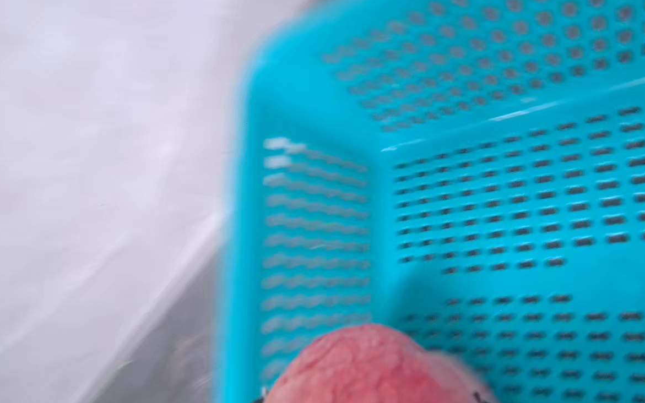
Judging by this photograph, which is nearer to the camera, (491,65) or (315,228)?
(491,65)

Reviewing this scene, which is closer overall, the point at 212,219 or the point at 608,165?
the point at 608,165

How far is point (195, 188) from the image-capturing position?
13.81 inches

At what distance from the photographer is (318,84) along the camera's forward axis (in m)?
0.221

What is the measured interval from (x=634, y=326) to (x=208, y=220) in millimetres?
348

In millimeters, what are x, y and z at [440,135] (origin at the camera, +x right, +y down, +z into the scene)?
(82, -42, 244)

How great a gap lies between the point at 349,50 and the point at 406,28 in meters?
0.033

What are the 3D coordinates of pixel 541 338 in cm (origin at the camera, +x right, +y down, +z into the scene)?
(12.0, 7.0, 18.5)

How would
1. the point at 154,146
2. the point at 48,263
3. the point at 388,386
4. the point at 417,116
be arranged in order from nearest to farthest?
the point at 388,386 → the point at 417,116 → the point at 154,146 → the point at 48,263

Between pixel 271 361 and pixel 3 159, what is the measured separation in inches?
8.50

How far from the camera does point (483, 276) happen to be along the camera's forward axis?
212mm

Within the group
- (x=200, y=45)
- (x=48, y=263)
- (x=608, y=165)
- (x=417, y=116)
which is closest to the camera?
(x=608, y=165)

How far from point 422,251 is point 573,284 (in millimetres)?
91

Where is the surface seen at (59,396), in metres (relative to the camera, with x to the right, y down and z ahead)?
(-0.312, 0.223, 0.502)

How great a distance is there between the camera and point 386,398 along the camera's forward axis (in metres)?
0.065

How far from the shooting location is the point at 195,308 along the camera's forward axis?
0.387 m

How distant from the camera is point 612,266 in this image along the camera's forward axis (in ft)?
0.558

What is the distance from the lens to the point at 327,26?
7.38 inches

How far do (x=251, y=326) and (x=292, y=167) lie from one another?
0.085m

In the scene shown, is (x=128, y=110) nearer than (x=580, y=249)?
No

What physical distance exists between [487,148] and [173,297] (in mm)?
345

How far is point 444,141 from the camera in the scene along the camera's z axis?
0.244 meters

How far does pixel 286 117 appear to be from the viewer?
225 millimetres
